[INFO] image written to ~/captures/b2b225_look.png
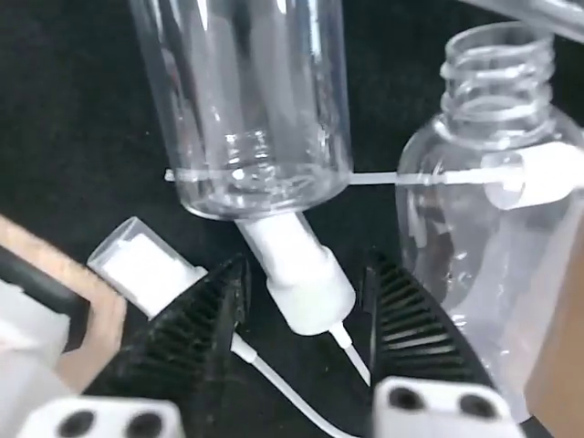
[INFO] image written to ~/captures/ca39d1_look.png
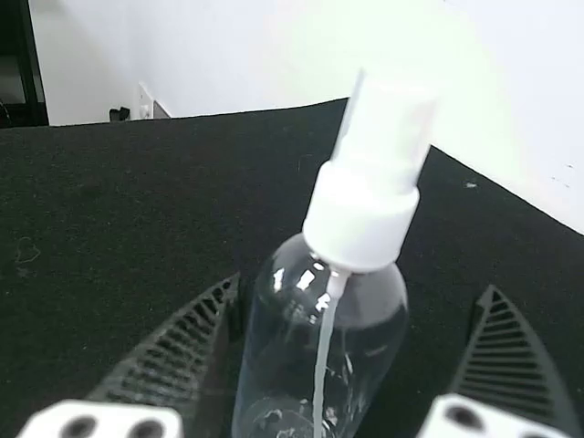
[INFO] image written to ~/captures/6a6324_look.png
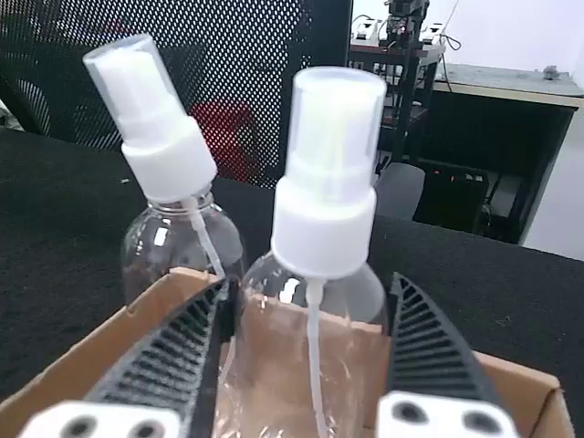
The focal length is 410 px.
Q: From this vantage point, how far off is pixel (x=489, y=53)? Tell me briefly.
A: The image puts pixel (x=489, y=53) at a depth of 154.4 centimeters.
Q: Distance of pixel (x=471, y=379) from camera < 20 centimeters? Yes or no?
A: yes
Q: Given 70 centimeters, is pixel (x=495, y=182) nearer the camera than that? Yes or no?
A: no
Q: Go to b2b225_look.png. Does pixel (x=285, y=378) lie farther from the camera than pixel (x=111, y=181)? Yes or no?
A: yes
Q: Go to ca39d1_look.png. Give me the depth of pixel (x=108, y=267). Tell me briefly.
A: The image puts pixel (x=108, y=267) at a depth of 20.7 centimeters.
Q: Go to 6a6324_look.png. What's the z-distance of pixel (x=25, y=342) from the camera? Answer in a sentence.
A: The estimated depth of pixel (x=25, y=342) from the camera is 20.5 centimeters.
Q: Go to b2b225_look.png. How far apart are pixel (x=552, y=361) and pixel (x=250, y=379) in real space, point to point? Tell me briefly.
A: The Euclidean distance from pixel (x=552, y=361) to pixel (x=250, y=379) measures 11.0 centimeters.
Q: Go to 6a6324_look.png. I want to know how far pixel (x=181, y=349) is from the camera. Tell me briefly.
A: Pixel (x=181, y=349) sits 9.6 centimeters from the camera.
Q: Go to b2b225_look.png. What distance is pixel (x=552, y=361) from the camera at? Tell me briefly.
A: Along the camera's viewing axis, pixel (x=552, y=361) is 14.8 centimeters out.
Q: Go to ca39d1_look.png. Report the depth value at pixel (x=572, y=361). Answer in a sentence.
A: The estimated depth of pixel (x=572, y=361) from the camera is 21.7 centimeters.
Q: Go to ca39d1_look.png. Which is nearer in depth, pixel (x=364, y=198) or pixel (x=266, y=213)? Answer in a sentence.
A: Checking pixel (x=364, y=198) against pixel (x=266, y=213), the one with less depth is pixel (x=364, y=198).
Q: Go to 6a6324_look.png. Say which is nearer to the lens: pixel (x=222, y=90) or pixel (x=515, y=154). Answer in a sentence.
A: Between pixel (x=222, y=90) and pixel (x=515, y=154), the one closer to the camera is pixel (x=222, y=90).
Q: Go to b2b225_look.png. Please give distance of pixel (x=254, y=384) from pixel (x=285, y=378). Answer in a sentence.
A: A string stretched from pixel (x=254, y=384) to pixel (x=285, y=378) would measure 1.2 centimeters.
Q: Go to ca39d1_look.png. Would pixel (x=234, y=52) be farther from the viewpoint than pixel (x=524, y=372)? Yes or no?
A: yes
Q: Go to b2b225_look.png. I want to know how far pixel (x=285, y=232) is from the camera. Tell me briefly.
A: Pixel (x=285, y=232) sits 11.8 centimeters from the camera.
